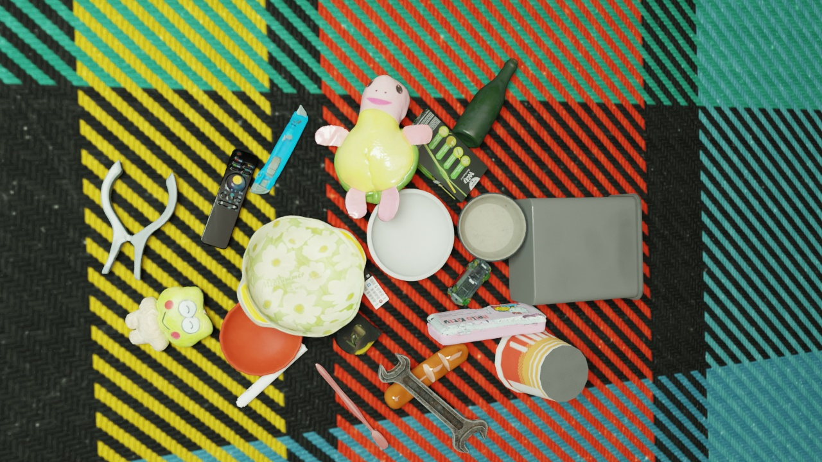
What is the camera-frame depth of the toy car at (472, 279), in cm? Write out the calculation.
Opposite edges: (486, 261), (453, 302)
Real span parallel to the image plane ≈ 9.1 cm
Span in the image = sqrt((486 - 453)^2 + (302 - 261)^2) = 53 px
Focal length ≈ 590 px
Distance = focal length * real span / span in the image = 590 * 9.1 / 53 = 101.3 cm
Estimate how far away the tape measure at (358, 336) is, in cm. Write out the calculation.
Opposite edges: (369, 321), (342, 349)
Real span parallel to the image plane ≈ 6.3 cm
Span in the image = sqrt((369 - 342)^2 + (349 - 321)^2) = 39 px
Distance = focal length * real span / span in the image = 590 * 6.3 / 39 = 95.3 cm
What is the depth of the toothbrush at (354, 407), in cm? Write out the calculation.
Opposite edges: (315, 363), (386, 448)
Real span parallel to the image plane ≈ 18.0 cm
Span in the image = sqrt((386 - 315)^2 + (448 - 363)^2) = 111 px
Distance = focal length * real span / span in the image = 590 * 18.0 / 111 = 95.7 cm
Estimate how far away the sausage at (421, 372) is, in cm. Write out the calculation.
Opposite edges: (386, 403), (465, 345)
Real span parallel to the image plane ≈ 16.4 cm
Span in the image = sqrt((465 - 386)^2 + (403 - 345)^2) = 98 px
Distance = focal length * real span / span in the image = 590 * 16.4 / 98 = 98.7 cm
